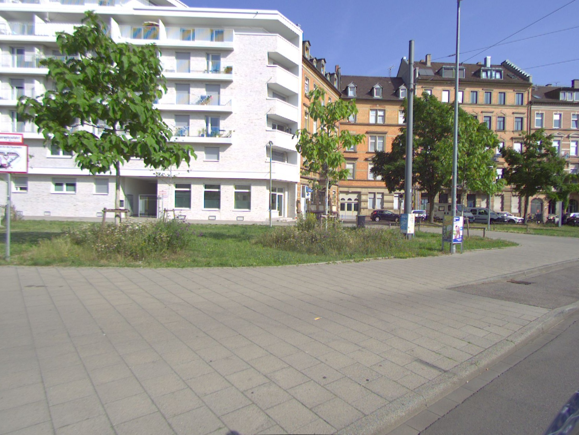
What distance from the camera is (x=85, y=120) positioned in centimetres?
953

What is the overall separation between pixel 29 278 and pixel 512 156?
3667 centimetres

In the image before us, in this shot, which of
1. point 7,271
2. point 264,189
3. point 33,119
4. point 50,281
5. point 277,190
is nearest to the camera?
point 50,281

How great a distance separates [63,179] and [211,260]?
31.6m

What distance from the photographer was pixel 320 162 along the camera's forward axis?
1215 centimetres

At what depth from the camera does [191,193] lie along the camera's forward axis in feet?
110

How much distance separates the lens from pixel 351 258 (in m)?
9.32

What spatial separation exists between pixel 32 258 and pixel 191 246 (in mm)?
4065

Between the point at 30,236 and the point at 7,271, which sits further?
the point at 30,236

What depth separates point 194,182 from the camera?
33.4 m

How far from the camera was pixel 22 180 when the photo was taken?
33.7 meters

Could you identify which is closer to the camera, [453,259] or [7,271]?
[7,271]

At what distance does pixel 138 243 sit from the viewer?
8.72 meters

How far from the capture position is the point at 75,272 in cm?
676

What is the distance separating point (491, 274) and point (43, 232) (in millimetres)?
16183

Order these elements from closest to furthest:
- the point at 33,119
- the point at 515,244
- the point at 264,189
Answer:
the point at 33,119, the point at 515,244, the point at 264,189

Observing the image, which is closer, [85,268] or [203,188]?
[85,268]

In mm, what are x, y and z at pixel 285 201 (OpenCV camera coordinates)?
(-368, -1594, 36407)

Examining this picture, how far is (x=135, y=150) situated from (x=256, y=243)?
498 cm

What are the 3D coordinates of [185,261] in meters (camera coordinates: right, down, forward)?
(-2.37, 0.95, 8.23)

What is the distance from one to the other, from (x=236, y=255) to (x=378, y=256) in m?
3.97

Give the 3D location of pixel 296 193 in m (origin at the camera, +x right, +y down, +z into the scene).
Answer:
(0.76, -2.33, 36.13)

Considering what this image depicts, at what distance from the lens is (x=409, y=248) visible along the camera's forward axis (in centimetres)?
1170
